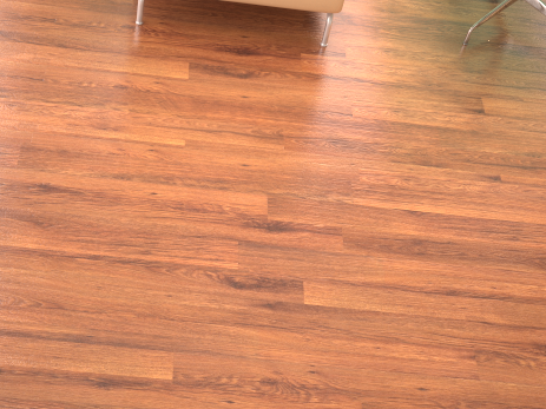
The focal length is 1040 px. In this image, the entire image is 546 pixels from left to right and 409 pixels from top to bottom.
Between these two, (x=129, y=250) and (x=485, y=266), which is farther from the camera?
(x=485, y=266)

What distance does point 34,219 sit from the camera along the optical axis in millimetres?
3484

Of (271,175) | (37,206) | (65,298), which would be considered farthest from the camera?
(271,175)

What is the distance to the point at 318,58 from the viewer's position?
441 cm

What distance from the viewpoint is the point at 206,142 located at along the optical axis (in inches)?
154

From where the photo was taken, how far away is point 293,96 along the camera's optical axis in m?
4.20

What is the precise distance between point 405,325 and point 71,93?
61.4 inches

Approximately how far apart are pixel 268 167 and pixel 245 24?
0.90 m

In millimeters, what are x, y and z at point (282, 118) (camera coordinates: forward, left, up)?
(4091, -34, 331)

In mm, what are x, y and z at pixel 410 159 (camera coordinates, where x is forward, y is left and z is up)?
(4041, -524, 168)

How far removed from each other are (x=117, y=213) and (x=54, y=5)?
1.23 metres

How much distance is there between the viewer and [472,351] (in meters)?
3.40

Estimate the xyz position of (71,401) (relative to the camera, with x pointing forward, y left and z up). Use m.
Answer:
(2.99, 0.59, -0.58)

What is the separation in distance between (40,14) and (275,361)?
1.92m

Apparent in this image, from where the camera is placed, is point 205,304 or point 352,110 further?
point 352,110

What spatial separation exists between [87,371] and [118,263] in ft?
1.49

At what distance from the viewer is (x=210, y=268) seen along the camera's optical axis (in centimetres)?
347

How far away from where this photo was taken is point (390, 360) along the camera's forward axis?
3.32 m

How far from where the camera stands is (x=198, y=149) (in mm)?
3881

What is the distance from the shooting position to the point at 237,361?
3205mm

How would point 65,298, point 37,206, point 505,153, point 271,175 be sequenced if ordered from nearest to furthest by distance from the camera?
1. point 65,298
2. point 37,206
3. point 271,175
4. point 505,153

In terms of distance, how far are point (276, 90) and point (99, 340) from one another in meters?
1.46

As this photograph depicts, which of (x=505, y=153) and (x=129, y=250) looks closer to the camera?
(x=129, y=250)
